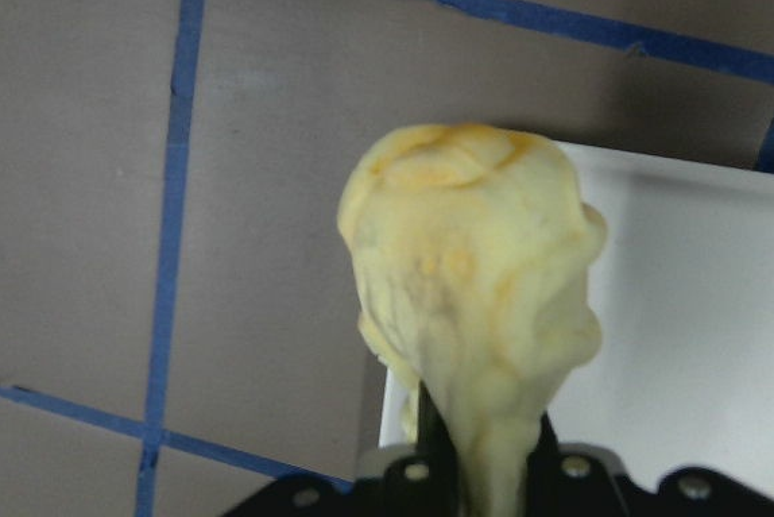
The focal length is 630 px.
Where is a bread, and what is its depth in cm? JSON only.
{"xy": [463, 276], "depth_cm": 14.4}
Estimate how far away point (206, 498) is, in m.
0.322
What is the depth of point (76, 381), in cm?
31.4
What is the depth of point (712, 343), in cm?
26.2
